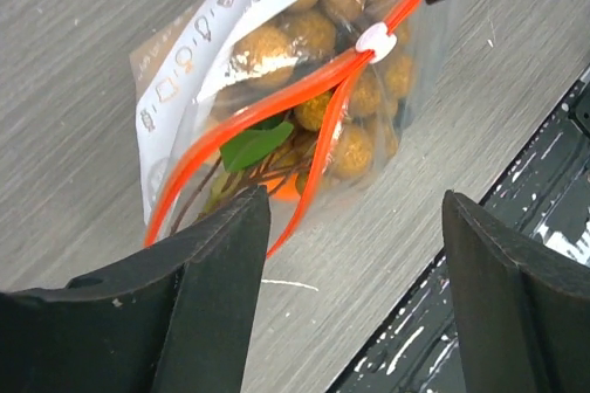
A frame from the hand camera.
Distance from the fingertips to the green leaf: 68 mm.
